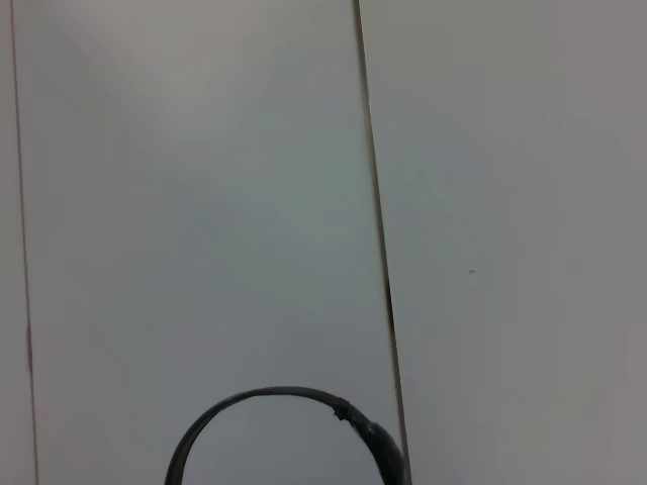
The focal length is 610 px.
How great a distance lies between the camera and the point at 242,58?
1.968 ft

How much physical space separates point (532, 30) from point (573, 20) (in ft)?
0.110

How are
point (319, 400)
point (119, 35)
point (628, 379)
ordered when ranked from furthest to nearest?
point (119, 35) > point (319, 400) > point (628, 379)

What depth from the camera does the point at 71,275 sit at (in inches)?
25.13

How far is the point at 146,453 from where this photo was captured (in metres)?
0.610

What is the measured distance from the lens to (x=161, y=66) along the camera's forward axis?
62.2 centimetres

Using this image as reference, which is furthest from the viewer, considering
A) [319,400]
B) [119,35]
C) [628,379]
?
[119,35]

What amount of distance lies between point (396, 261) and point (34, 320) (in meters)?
0.385

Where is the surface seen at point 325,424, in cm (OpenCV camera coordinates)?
(-0.5, 16.7, 56.8)

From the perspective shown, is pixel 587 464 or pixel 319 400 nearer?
pixel 587 464

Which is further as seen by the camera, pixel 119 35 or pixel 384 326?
pixel 119 35

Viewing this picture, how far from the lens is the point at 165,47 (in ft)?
2.039

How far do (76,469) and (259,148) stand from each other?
14.75 inches

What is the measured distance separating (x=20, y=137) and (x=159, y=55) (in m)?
0.179

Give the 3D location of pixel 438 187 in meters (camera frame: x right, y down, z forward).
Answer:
(0.097, -0.051, 0.548)

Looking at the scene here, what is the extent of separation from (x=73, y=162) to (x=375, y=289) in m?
0.344

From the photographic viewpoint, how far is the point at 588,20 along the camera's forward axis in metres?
0.516

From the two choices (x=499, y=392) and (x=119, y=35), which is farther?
(x=119, y=35)

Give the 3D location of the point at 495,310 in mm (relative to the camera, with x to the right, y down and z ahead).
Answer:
(143, 58, 532)

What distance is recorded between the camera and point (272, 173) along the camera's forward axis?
58.9 cm

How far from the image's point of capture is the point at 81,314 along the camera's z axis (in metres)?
0.634

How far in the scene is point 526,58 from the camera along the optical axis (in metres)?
0.528

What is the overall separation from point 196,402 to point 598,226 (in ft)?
1.313
